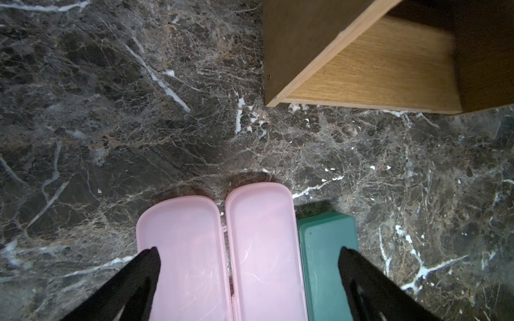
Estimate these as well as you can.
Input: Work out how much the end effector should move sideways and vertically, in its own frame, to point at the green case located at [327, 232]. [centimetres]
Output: right 8.1 and down 6.9
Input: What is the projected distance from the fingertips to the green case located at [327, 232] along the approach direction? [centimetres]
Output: 7.7
